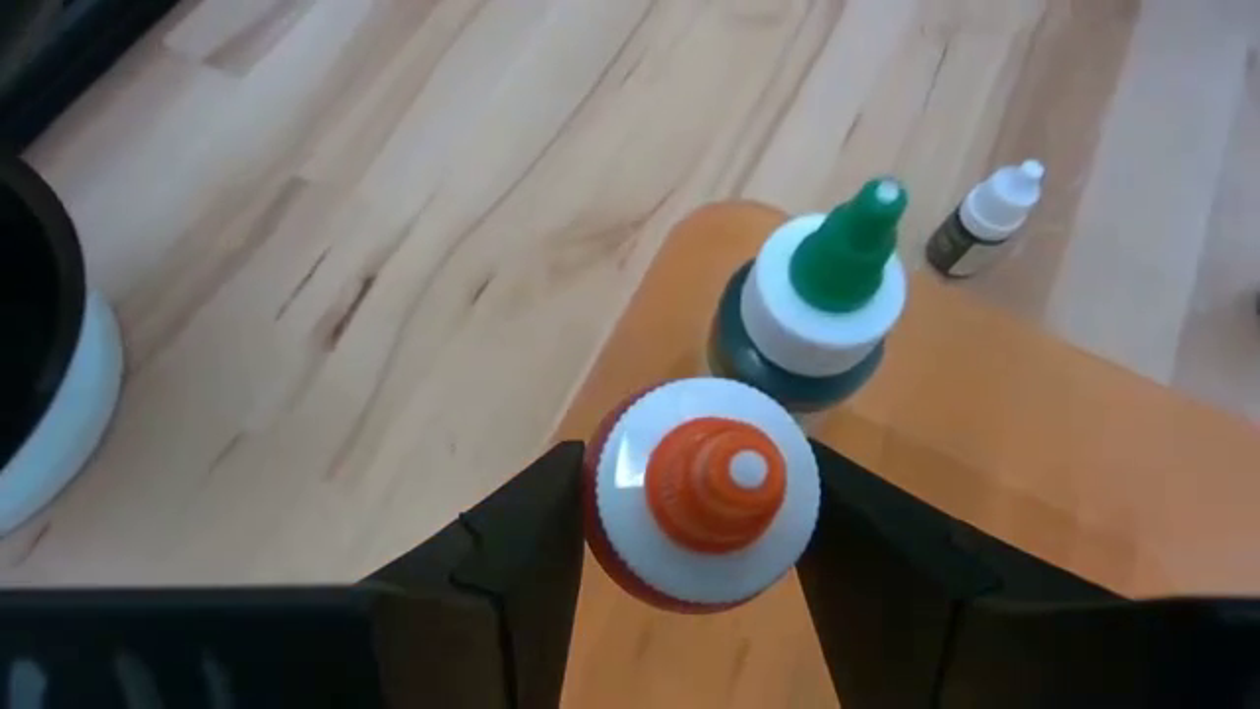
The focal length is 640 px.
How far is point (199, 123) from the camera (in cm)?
24.6
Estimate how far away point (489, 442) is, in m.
0.204
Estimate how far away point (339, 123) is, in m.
0.247
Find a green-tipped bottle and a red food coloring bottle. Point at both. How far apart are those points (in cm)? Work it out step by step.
Green-tipped bottle: at (818, 298), depth ~ 10.6 cm
Red food coloring bottle: at (709, 489), depth ~ 7.5 cm
Difference in the image plane ~ 3.3 cm
Depth difference = 10.6 - 7.5 = 3.1 cm
Total distance = sqrt(difference in the image plane**2 + depth difference**2) = sqrt(3.3**2 + 3.1**2) = 4.5 cm
